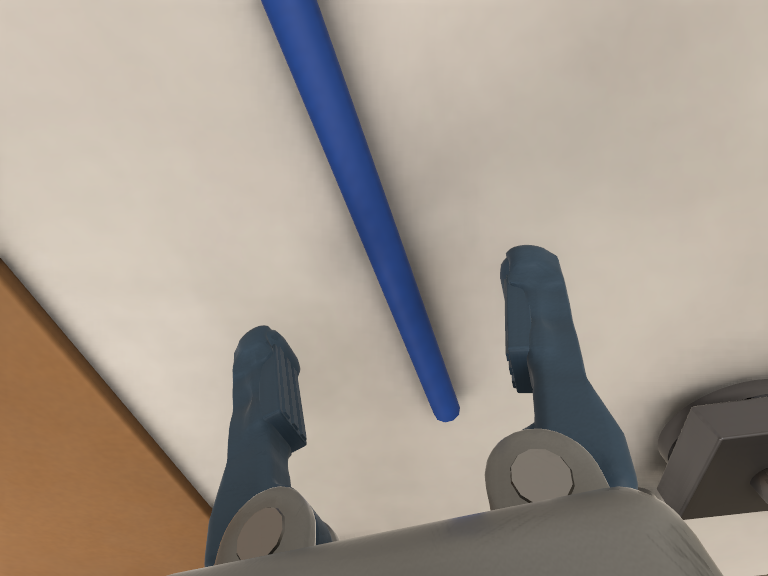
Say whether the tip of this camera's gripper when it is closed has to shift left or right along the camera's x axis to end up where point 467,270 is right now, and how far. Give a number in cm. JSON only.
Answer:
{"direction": "right", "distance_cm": 3.7}

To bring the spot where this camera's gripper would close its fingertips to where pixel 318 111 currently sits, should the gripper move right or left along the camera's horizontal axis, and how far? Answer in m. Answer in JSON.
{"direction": "left", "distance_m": 0.024}

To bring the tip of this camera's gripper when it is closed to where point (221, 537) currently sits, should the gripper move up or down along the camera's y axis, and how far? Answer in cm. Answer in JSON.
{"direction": "down", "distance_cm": 4.0}

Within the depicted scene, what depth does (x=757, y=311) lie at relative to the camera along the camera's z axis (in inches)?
7.49

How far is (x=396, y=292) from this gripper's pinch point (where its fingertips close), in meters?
0.037

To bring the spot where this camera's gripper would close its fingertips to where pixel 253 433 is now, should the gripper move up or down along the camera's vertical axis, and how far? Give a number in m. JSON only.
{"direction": "down", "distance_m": 0.027}

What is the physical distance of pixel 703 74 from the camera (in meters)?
0.131

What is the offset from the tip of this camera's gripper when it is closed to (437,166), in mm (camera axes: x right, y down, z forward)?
(19, -57, 23)

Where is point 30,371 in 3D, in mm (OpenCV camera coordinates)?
(-184, 43, 189)

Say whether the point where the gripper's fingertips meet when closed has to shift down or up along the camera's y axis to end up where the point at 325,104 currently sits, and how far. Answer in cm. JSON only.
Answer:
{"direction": "up", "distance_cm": 6.8}

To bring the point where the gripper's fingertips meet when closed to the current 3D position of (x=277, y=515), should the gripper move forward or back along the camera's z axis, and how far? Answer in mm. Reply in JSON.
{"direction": "back", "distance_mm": 56}

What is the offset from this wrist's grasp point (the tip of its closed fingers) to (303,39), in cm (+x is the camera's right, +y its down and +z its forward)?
(-2.7, -8.3, -1.3)

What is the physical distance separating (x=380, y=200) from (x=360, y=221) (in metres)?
0.011

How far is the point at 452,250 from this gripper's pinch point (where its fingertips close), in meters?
0.058

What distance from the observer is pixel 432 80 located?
5.10 inches

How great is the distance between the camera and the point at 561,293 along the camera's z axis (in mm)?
92

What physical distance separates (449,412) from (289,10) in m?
0.191

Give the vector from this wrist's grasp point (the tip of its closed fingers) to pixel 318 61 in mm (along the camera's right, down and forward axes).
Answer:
(-23, -79, -10)

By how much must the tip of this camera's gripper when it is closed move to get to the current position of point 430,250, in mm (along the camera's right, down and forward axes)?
(19, -25, 43)
